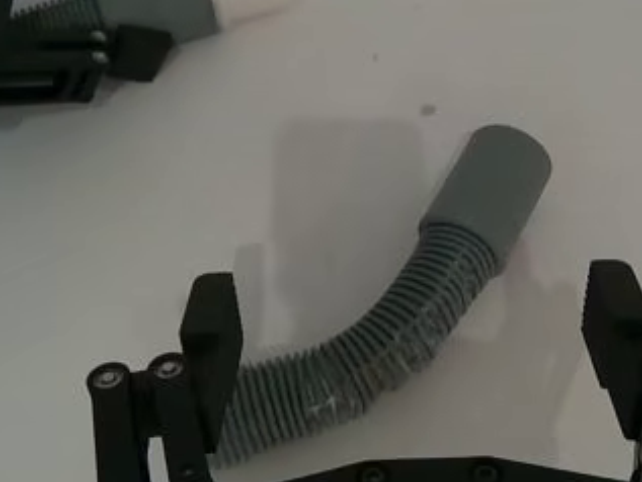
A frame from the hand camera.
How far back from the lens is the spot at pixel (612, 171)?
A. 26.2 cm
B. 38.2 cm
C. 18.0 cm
A

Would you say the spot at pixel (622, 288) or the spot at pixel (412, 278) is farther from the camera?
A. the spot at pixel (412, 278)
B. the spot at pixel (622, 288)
A

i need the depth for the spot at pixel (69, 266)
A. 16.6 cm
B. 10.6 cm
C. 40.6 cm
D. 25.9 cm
D

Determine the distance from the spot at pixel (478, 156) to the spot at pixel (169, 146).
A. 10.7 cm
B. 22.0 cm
A

